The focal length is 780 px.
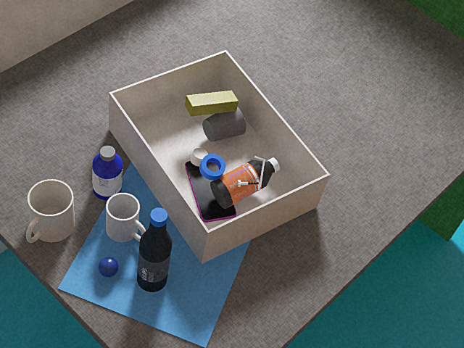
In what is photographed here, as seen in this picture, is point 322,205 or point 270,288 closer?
point 270,288

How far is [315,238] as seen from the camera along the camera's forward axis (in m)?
1.652

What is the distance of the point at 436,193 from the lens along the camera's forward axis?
1770mm

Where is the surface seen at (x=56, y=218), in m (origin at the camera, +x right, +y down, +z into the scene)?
(-0.339, 0.086, 1.496)

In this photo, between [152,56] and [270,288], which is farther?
[152,56]

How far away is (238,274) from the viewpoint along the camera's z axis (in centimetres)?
157.5

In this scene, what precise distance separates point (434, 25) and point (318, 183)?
771mm

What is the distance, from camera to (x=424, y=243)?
101.37 inches

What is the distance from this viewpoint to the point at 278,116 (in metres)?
1.686

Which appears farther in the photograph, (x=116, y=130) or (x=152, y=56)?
(x=152, y=56)

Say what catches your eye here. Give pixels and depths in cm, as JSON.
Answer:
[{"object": "ball", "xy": [108, 267], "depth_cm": 150.0}, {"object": "mug", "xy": [50, 203], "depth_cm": 159.6}]

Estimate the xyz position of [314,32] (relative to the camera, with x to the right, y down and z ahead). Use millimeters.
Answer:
(216, -373, 2040)

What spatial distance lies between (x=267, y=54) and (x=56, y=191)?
0.689 meters

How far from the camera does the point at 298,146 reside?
65.38 inches

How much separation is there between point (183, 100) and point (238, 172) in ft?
0.964

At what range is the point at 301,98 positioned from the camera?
6.207ft

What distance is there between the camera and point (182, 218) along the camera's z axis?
1568 mm

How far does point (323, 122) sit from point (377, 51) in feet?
1.006
